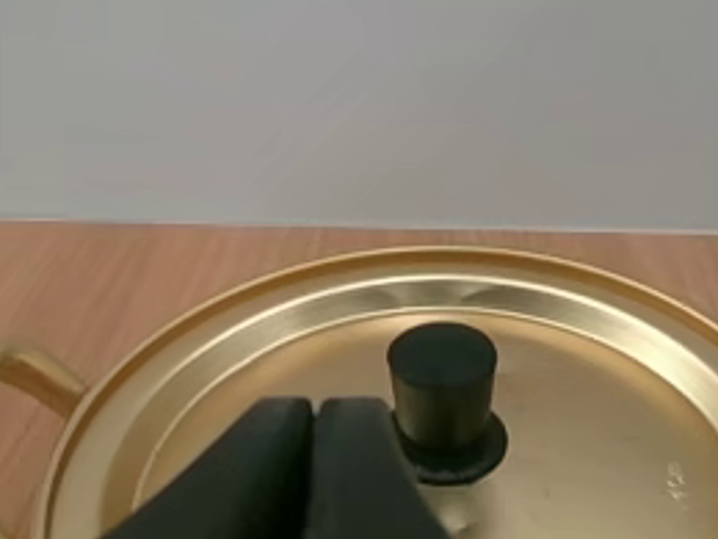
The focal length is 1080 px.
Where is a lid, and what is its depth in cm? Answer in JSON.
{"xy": [658, 512], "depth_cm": 22.0}
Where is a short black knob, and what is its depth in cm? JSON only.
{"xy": [445, 360], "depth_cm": 21.9}
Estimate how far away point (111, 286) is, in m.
0.412
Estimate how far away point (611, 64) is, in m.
0.415
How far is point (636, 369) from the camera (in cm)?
26.5
